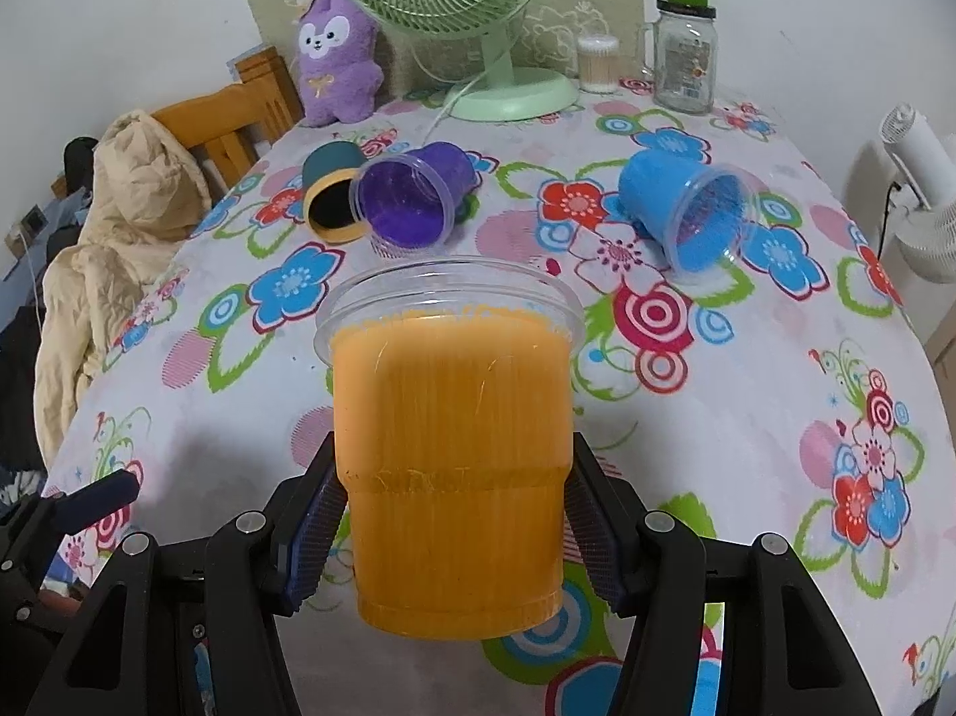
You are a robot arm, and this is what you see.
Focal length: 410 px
Operator: How much jaw opening does the orange plastic cup at x=448, y=356 require, in mm? Roughly is fine. Reply in plain English.
Robot: I'd put it at 56 mm.
Operator: Estimate the true distance between the blue cup at x=675, y=193 and the purple plush toy at x=340, y=81. Give it in mm. Roughly is fine. Reply in plain English.
Robot: Close to 478 mm.
Operator: Which lies at a shorter distance from the camera: the blue cup at x=675, y=193 or the orange plastic cup at x=448, y=356? Reply in plain English.
Robot: The orange plastic cup is in front.
